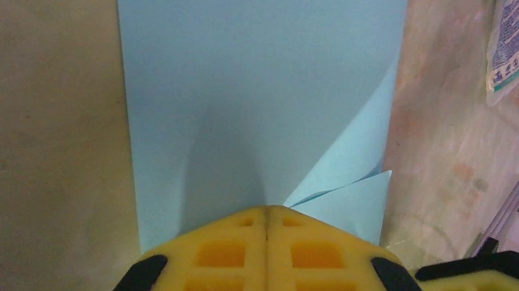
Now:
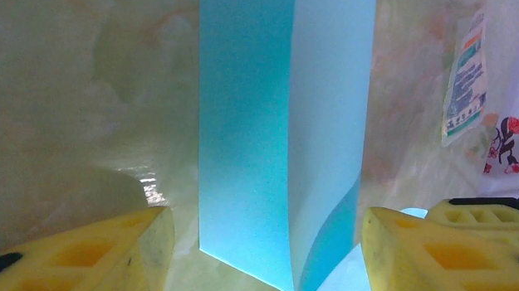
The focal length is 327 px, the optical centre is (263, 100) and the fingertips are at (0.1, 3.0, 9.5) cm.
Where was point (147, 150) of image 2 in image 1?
out of view
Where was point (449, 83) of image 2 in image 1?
[494, 21]
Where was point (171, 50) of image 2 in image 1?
out of view
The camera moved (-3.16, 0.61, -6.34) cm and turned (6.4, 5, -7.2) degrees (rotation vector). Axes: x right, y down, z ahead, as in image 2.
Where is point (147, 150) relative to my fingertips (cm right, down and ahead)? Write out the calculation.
Same point in image 1: out of view, so can't triangulate
Estimated depth ≈ 9.2 cm
Right of the camera = (x − centre x) × depth ÷ focal length = (147 − 263) × 9.2 ÷ 327 = -3.3 cm
Down from the camera = (y − centre y) × depth ÷ focal length = (150 − 100) × 9.2 ÷ 327 = 1.4 cm
Offset = (right, down, depth) − fingertips = (-3.3, 1.4, 9.2) − (0.1, 3.0, 9.5) = (-3.4, -1.6, -0.3) cm
Is that point where the fingertips would close? maybe
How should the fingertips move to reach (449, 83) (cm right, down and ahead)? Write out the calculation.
Same point in image 1: (494, 21)
Lens distortion: small
Corrected for the turn = (494, 21) rotated by (-6.4, -5, 7.2) degrees = (456, 88)
Shift in x = 456 − 449 = 7 px, too small to triangulate
Estimated depth ≈ 28.6 cm
Right of the camera ≈ 16.5 cm
Down from the camera ≈ -1.6 cm
Offset = (right, down, depth) − fingertips = (16.5, -1.6, 28.6) − (0.1, 3.0, 9.5) = (16.4, -4.6, 19.1) cm
Is that point where the fingertips would close? no
